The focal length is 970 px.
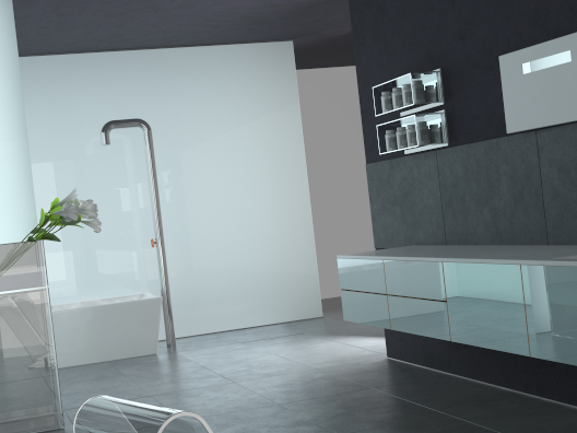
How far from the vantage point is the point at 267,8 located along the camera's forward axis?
1094 centimetres

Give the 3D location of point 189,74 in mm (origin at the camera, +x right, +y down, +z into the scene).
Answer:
(-1300, -1854, 12682)

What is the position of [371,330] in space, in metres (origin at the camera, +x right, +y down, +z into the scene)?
(0.96, 1.33, 11.33)

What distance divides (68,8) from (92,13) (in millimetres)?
418

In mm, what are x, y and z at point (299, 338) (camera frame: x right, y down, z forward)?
(131, 1427, 11340)

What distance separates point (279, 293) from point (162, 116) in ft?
9.25

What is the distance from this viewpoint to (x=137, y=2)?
389 inches

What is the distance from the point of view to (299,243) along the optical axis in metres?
13.1

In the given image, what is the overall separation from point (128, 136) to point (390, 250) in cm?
544

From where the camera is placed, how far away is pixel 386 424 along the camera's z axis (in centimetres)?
655

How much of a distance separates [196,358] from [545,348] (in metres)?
5.77

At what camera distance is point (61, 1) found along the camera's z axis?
9.45 metres

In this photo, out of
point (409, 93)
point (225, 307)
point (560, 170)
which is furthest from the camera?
point (225, 307)

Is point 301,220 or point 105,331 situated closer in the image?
point 105,331

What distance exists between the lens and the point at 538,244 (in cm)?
670

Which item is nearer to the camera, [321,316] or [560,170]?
[560,170]

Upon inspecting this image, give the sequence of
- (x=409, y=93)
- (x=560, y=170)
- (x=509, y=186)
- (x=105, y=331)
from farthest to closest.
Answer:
(x=105, y=331)
(x=409, y=93)
(x=509, y=186)
(x=560, y=170)

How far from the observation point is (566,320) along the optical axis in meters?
5.23

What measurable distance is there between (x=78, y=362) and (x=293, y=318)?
3.26m

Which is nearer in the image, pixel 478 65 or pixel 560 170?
pixel 560 170

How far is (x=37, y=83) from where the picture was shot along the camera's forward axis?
1203 centimetres

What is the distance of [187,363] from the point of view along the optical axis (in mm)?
10263

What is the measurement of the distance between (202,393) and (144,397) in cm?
53
